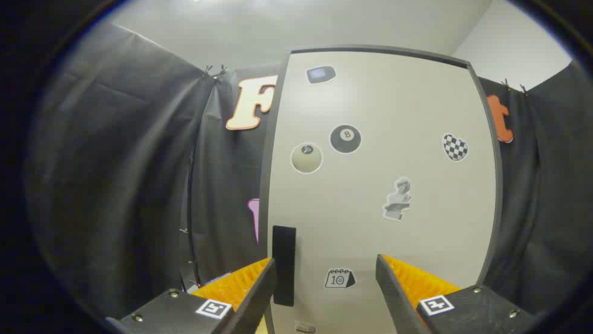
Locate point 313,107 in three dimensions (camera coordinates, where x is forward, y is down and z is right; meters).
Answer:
(0.288, -0.104, 0.023)

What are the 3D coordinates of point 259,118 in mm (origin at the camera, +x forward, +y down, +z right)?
(817, -239, -163)

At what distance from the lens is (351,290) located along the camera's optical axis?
0.214 metres

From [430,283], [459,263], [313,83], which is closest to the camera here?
[430,283]

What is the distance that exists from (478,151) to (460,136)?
0.040 metres

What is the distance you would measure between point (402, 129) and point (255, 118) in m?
0.689

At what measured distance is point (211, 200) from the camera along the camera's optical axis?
0.794 metres

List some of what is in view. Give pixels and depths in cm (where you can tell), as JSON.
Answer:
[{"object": "handle", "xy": [283, 265]}, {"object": "cabinet door", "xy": [384, 198], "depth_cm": 23.0}]

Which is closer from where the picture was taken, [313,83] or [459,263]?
[459,263]

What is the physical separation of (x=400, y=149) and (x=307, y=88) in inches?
7.16

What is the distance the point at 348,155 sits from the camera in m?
0.256

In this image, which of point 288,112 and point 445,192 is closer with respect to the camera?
point 445,192

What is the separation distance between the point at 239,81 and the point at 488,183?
108.6 cm

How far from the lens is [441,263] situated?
183 millimetres

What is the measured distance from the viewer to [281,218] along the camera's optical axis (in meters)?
0.264

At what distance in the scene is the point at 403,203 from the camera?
0.726 feet

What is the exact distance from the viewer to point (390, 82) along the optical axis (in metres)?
0.260

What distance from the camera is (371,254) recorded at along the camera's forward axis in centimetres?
21.9
